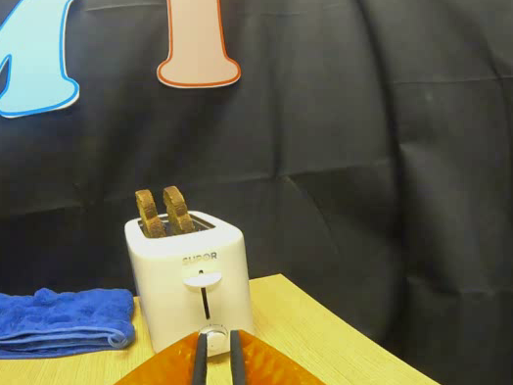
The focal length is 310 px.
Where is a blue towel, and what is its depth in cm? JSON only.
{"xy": [50, 324], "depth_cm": 35.2}
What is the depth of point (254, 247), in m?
0.577
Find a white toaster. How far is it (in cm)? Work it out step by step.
Position in the image: (189, 265)
Edges: (137, 291), (248, 277)
Size in the image = sqrt((248 - 137)^2 + (291 - 277)^2) = 112 px
True size: about 11.8 cm
Distance from the camera = focal length * true size / size in the image = 310 * 11.8 / 112 = 32.7 cm
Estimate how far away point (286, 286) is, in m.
0.514
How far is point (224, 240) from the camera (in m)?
0.314
